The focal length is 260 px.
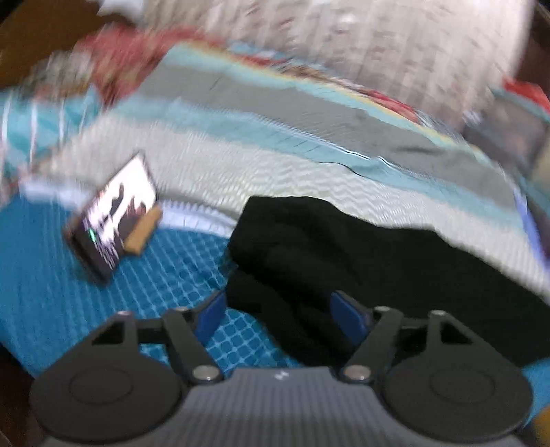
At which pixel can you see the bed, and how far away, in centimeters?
(103,309), 18.3 centimeters

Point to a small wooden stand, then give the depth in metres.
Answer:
(144, 232), 0.257 metres

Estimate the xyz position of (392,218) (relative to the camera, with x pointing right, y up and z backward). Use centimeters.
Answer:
(20.8, 3.4, -44.6)

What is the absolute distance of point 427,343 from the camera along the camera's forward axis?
2.69 inches

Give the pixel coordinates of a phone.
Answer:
[115, 215]

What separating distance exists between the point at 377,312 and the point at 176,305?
0.178m

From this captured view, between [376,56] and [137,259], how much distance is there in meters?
1.402

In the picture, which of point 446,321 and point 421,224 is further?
point 421,224

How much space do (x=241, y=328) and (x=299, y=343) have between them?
0.172 feet

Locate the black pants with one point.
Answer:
(378,261)

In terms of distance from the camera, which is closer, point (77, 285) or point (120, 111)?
point (77, 285)

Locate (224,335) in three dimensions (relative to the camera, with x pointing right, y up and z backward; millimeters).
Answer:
(-48, -85, -204)

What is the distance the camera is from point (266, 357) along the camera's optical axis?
0.199 m

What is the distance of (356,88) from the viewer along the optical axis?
2.911ft

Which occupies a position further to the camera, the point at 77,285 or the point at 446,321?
the point at 77,285

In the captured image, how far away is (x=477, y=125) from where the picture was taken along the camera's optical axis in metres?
1.064

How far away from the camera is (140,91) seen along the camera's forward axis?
0.547 metres

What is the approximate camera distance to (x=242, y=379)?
2.26 inches

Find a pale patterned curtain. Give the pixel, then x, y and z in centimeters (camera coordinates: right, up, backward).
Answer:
[395,52], at (60.2, 96.7, -98.5)

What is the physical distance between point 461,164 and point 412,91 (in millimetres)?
750

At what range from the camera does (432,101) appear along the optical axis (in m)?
1.137

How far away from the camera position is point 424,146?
66.8 cm
